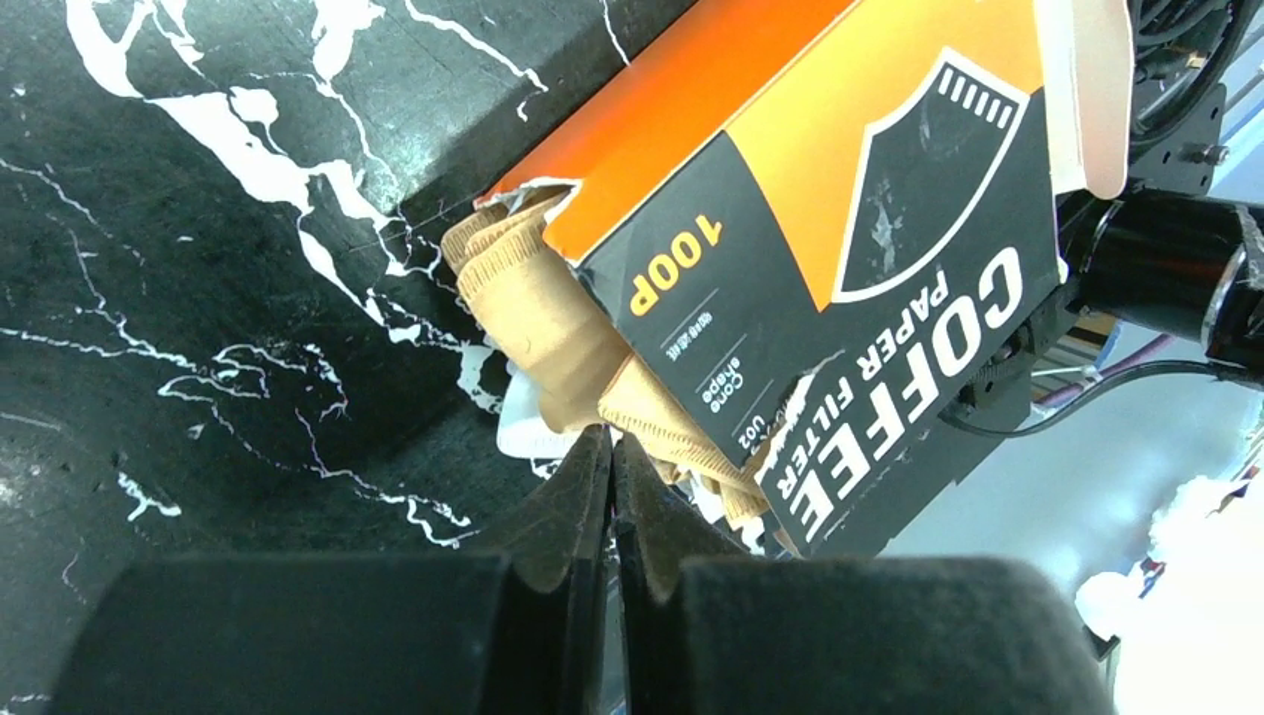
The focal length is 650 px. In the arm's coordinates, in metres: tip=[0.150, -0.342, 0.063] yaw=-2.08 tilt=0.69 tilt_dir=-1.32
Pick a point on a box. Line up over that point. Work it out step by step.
Box: at (801, 231)
Spot straight below the gripper: (528, 368)
Error right in the picture ≈ 0.044 m
Error up in the picture ≈ 0.045 m
Picture right, in the arm's axes = (cos(yaw), sin(yaw)) = (cos(-2.08), sin(-2.08)) = (-0.487, -0.873)
Picture up, in the arm's axes = (-sin(yaw), cos(yaw)) = (0.873, -0.487)
Move = error right * picture right + error up * picture up = 0.044 * (-0.487, -0.873) + 0.045 * (0.873, -0.487) = (0.018, -0.060) m
Goal = tip + move = (0.150, -0.342) + (0.018, -0.060) = (0.168, -0.402) m
Distance to move = sqrt(0.018^2 + (-0.060)^2) = 0.063 m
Lined up before moving (within 0.02 m)? 0.063 >= 0.02, so no
